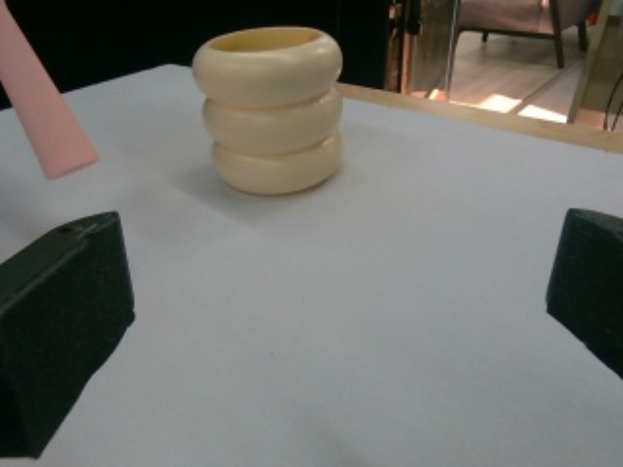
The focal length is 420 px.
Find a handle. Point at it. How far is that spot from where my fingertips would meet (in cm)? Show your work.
Where the fingertips would meet: at (342, 258), depth ≈ 11.2 cm
Handle: at (65, 150), depth ≈ 21.8 cm
Ahead = object depth - fingertip depth = 21.8 - 11.2 = 10.6 cm
Right of the fingertips ≈ -13.5 cm
Down from the fingertips ≈ -4.9 cm
Straight-line distance = sqrt(ahead^2 + right^2 + down^2) = sqrt(10.6^2 + (-13.5)^2 + (-4.9)^2) = 17.8 cm
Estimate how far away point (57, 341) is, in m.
0.07
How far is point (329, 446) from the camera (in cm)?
15.7
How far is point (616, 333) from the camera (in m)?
0.08
